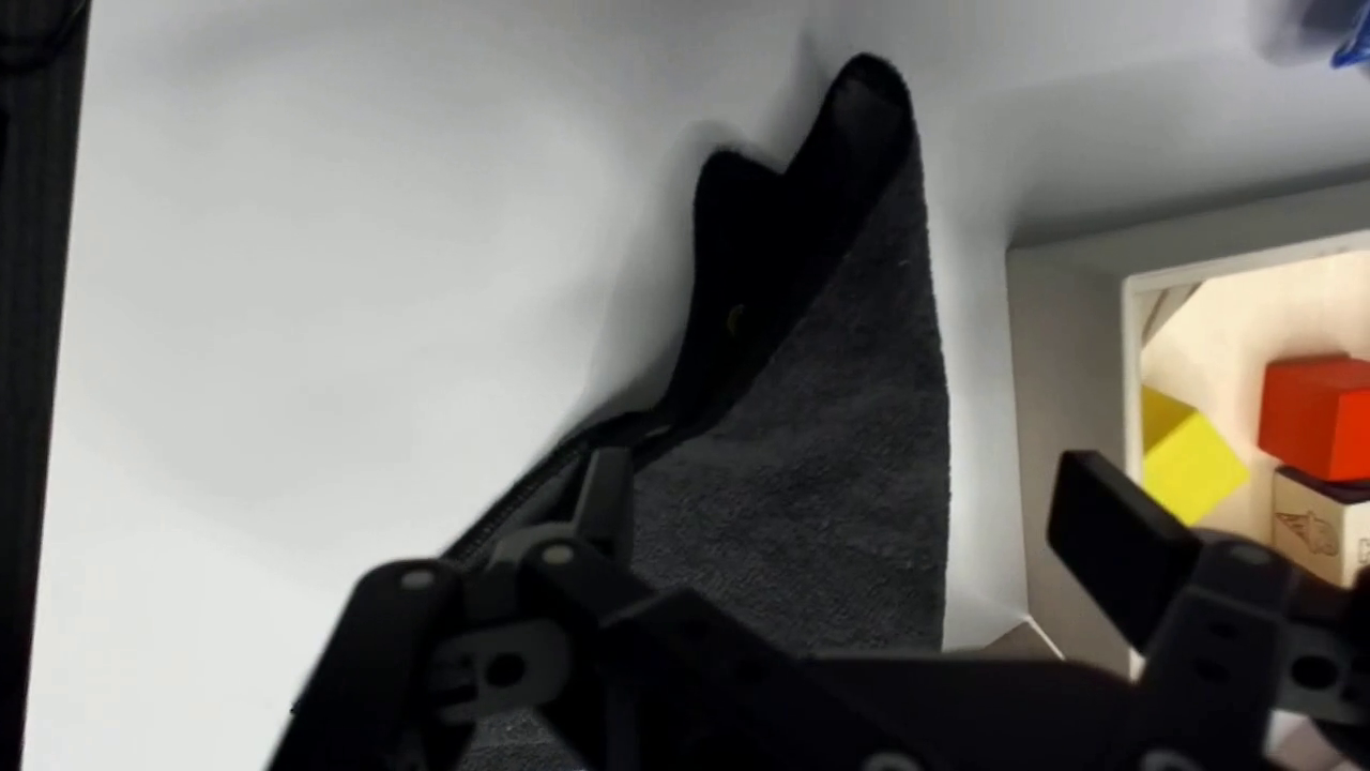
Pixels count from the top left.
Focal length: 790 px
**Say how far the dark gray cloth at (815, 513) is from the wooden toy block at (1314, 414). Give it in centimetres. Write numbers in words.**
fifteen centimetres

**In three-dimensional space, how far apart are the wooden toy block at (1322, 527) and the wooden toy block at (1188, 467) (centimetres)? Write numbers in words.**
six centimetres

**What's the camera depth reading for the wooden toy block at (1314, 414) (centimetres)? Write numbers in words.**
twenty-four centimetres

